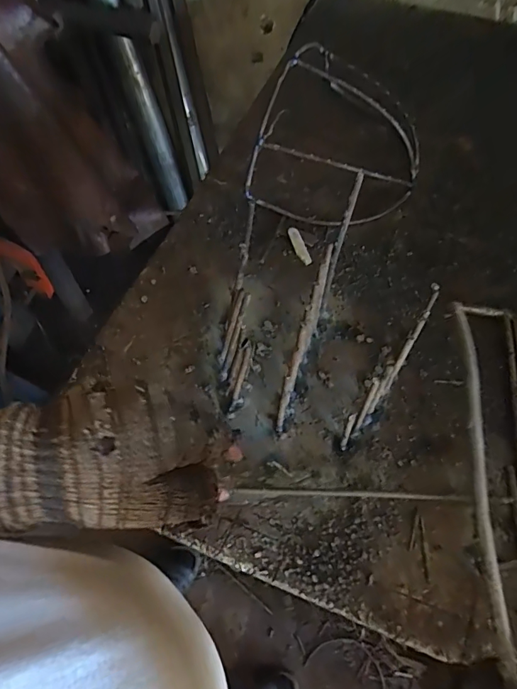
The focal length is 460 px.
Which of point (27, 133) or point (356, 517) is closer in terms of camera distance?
point (356, 517)

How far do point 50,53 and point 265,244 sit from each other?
78.8 centimetres

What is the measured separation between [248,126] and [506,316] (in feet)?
1.418

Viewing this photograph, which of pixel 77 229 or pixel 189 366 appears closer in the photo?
pixel 189 366

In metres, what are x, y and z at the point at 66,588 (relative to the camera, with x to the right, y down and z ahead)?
(-0.105, 0.134, 0.252)

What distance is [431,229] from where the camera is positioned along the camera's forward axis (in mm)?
555

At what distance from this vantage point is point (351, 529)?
1.263 ft

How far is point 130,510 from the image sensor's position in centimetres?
28.6

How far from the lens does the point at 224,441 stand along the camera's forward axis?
31.6 centimetres

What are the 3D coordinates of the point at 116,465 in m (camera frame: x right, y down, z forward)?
(-0.085, 0.073, 0.277)

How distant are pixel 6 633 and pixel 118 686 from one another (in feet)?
0.203

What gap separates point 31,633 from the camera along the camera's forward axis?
210mm

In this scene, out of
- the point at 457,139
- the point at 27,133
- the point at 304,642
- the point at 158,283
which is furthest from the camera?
the point at 304,642

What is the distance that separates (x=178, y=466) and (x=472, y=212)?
1.578 feet

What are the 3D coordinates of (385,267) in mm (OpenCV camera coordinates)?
(146, -89, 529)

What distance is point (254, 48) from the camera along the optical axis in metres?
1.080

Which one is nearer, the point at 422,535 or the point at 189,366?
the point at 422,535

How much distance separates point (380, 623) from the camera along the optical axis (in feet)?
1.151

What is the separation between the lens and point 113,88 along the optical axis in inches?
43.50

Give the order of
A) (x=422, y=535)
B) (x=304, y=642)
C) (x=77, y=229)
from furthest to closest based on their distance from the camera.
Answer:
(x=304, y=642)
(x=77, y=229)
(x=422, y=535)

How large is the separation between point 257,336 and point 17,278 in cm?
91.0

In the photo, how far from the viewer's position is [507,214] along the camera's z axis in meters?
0.571

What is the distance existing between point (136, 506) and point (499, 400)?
35.3 centimetres
